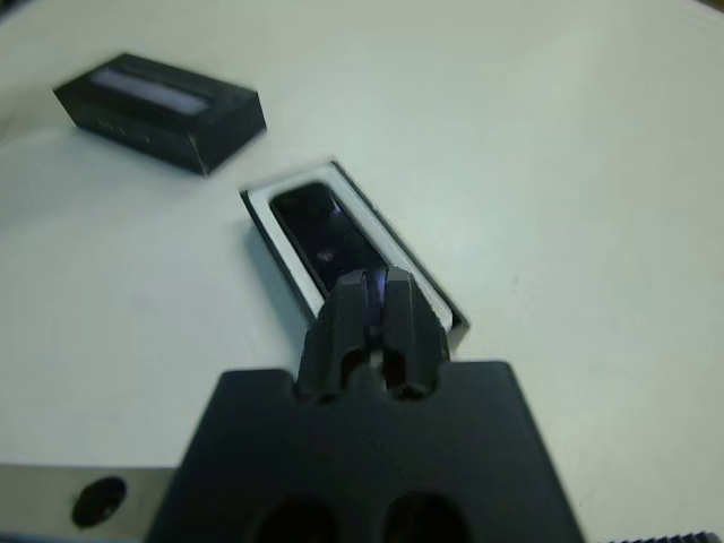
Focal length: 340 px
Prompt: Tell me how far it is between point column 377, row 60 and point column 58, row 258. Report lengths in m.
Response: 0.257

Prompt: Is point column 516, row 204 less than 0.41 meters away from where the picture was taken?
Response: yes

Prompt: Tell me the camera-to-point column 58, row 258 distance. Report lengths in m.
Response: 0.158

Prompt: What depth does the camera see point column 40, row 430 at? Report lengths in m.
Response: 0.117

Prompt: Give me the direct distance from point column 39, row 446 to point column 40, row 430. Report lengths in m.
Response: 0.006

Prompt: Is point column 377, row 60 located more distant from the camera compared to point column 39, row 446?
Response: yes

